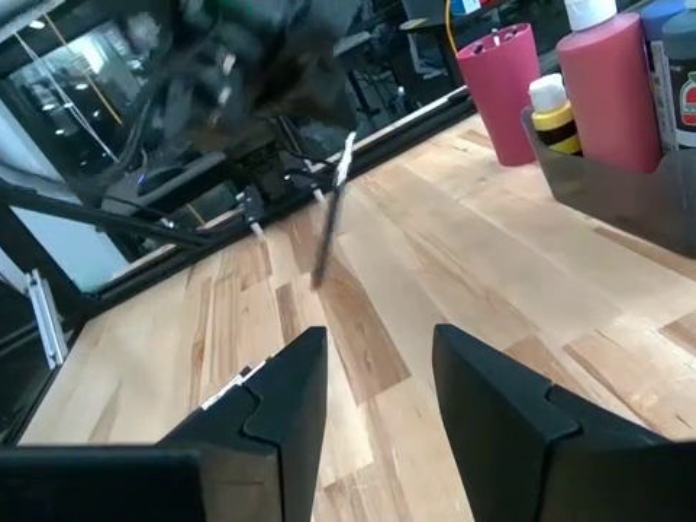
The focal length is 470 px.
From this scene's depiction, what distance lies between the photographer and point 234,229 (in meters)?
0.74

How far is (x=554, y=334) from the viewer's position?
301 mm

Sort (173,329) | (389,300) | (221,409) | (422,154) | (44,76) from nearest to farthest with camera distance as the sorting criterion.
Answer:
(221,409) → (389,300) → (173,329) → (422,154) → (44,76)

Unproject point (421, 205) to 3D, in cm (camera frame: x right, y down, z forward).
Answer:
(8.6, -6.5, 55.3)

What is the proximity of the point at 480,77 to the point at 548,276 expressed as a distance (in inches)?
9.42

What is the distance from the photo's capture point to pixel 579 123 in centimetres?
35.0

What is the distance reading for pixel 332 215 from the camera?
64.4 cm

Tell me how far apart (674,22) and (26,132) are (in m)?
4.11

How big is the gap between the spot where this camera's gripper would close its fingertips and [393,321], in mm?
283

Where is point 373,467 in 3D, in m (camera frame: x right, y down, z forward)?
(0.015, 0.122, 0.277)

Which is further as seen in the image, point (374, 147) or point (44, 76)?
point (44, 76)

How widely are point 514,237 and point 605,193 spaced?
0.08m

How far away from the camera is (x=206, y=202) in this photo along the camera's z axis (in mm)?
1080

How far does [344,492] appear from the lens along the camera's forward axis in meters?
0.27

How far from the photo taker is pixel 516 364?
0.08m

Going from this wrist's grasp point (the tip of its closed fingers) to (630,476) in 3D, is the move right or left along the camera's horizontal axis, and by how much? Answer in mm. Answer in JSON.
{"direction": "right", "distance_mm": 17}

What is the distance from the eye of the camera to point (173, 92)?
0.900 ft

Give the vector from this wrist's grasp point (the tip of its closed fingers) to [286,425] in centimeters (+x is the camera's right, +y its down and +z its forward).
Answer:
(-1.8, 0.2, -4.8)

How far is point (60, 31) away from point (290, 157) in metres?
3.62

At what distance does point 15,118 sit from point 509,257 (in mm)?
4028

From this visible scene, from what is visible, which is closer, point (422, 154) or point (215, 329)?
point (215, 329)

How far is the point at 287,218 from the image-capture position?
0.73 metres

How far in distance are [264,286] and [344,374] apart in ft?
0.75

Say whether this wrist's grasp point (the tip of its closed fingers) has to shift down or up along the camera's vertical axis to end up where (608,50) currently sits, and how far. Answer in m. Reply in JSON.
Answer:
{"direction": "up", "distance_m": 0.152}

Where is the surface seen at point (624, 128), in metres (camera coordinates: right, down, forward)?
(0.187, -0.090, 0.318)

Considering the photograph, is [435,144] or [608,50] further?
[435,144]

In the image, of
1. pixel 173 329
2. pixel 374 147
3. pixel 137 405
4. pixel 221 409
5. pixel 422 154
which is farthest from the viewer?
pixel 374 147
